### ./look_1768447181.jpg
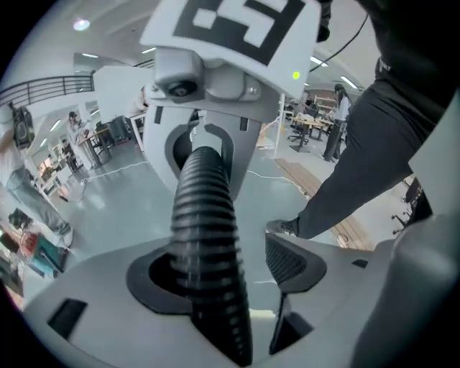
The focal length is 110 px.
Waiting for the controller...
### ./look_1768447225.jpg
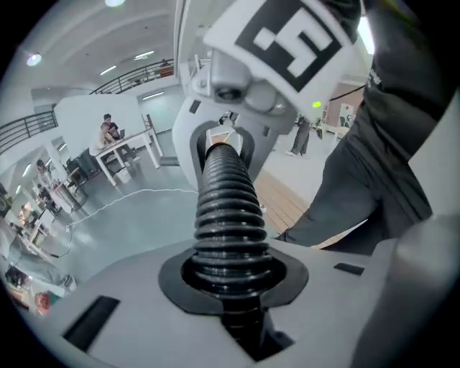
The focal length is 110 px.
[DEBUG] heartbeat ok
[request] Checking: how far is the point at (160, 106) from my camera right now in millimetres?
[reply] around 4666 millimeters
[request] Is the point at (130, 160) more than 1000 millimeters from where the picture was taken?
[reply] yes
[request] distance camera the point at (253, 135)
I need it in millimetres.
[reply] around 104 millimeters
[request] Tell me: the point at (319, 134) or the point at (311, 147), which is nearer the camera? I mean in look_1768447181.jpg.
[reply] the point at (311, 147)
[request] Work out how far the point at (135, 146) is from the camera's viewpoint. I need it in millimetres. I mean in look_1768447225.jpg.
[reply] around 3392 millimeters
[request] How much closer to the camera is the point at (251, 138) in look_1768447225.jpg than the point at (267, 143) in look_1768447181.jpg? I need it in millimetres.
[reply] 2027 millimeters
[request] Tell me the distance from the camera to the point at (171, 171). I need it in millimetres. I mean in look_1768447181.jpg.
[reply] around 122 millimeters
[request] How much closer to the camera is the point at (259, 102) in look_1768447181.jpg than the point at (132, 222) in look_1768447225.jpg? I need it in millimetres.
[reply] 884 millimeters
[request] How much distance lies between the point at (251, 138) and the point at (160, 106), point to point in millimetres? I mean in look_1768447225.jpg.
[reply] around 7296 millimeters
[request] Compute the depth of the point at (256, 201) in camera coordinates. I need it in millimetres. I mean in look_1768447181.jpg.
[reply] around 828 millimeters
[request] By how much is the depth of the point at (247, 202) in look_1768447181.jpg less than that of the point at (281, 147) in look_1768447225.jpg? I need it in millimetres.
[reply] 1867 millimeters
